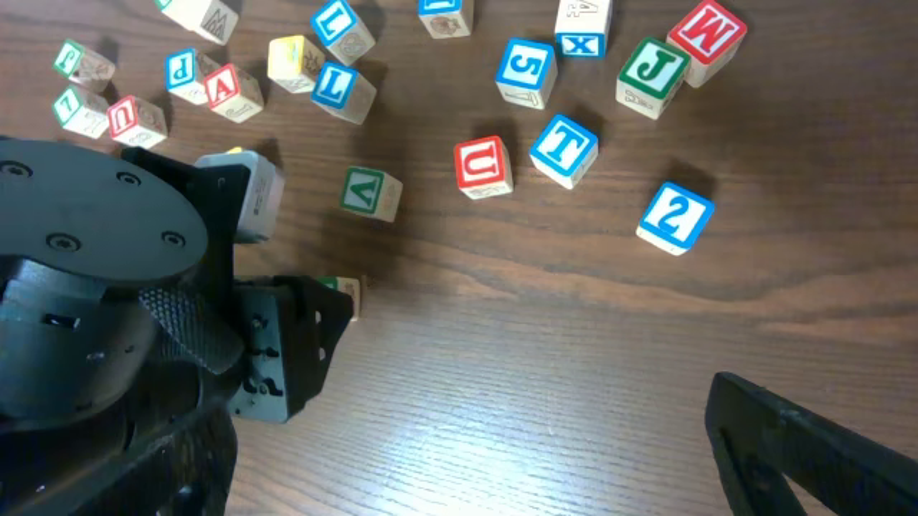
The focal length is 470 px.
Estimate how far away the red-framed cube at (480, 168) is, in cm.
29.5
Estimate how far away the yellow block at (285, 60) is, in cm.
36.4
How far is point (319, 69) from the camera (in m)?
0.357
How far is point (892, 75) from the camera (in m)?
0.256
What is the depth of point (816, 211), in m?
0.260
